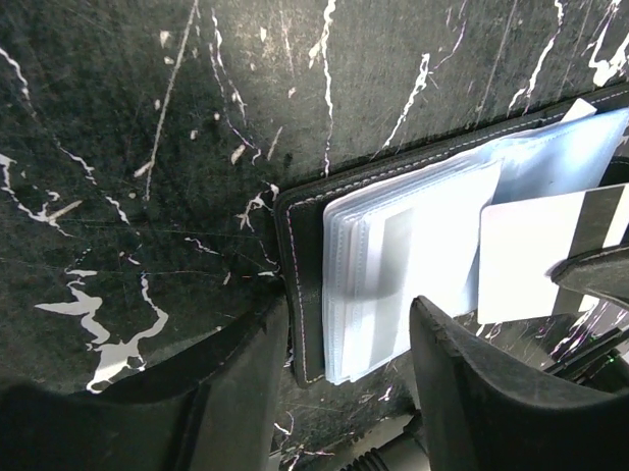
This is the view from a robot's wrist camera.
### So is the black wallet at (301, 265) closer to the fingertips, or the whitish credit card at (531, 260)?
black wallet

